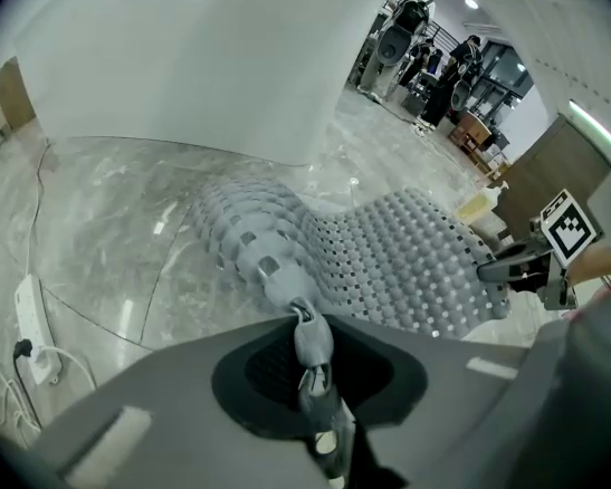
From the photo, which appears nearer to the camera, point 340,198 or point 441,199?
point 340,198

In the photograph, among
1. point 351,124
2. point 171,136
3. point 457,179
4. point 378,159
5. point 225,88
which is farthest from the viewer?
point 457,179

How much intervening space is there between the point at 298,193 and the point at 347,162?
0.955 ft

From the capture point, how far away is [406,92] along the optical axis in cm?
214.0

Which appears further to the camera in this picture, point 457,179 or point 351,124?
point 457,179

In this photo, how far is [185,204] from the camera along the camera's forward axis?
331 mm

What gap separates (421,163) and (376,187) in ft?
2.180

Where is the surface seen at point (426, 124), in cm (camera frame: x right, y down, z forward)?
(198.1, -197.6, 201.2)

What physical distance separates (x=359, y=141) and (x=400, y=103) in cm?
311.7

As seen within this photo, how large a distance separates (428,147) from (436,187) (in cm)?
82.2

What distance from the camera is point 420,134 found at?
52.88 inches

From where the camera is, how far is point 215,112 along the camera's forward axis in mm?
334

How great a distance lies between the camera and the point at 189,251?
0.290m

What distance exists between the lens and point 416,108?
2.278 metres

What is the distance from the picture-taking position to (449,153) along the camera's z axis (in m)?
1.575

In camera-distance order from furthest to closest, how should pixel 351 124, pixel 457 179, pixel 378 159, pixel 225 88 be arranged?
1. pixel 457 179
2. pixel 351 124
3. pixel 378 159
4. pixel 225 88

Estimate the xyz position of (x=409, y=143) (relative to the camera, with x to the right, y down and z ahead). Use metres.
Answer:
(0.781, -0.761, 1.017)

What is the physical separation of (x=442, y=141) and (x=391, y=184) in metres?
2.709

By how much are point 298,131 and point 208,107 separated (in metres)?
0.246

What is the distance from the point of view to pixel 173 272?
0.265 m

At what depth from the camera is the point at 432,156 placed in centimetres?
109.5

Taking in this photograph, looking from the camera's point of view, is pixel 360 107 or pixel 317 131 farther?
pixel 360 107

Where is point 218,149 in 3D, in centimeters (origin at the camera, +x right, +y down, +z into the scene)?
(-26.5, -28.2, 43.4)
